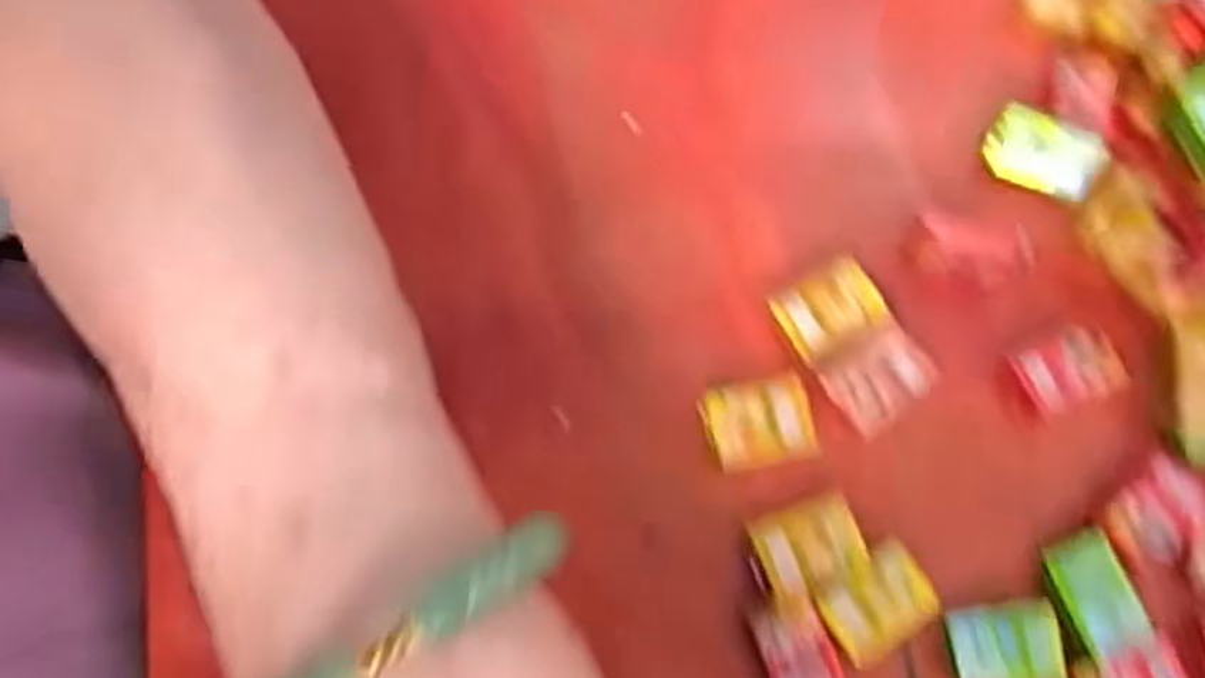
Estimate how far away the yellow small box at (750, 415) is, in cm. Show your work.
Edge pixels: (703, 429), (811, 407)
Real span ~ 2.7 cm
Apparent span = sqrt((811 - 703)**2 + (429 - 407)**2) = 110 px
Focal length ~ 1010 px
Distance = focal length * real span / apparent span = 1010 * 2.7 / 110 = 24.8 cm
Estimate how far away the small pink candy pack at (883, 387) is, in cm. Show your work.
Edge pixels: (836, 408), (916, 342)
Real span ~ 2.6 cm
Apparent span = sqrt((916 - 836)**2 + (408 - 342)**2) = 104 px
Distance = focal length * real span / apparent span = 1010 * 2.6 / 104 = 25.2 cm
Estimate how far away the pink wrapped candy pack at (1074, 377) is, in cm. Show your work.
Edge pixels: (1012, 394), (1115, 348)
Real span ~ 2.8 cm
Apparent span = sqrt((1115 - 1012)**2 + (394 - 348)**2) = 113 px
Distance = focal length * real span / apparent span = 1010 * 2.8 / 113 = 25.0 cm
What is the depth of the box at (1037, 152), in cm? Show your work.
Edge pixels: (986, 131), (1096, 177)
Real span ~ 3.1 cm
Apparent span = sqrt((1096 - 986)**2 + (177 - 131)**2) = 119 px
Distance = focal length * real span / apparent span = 1010 * 3.1 / 119 = 26.3 cm
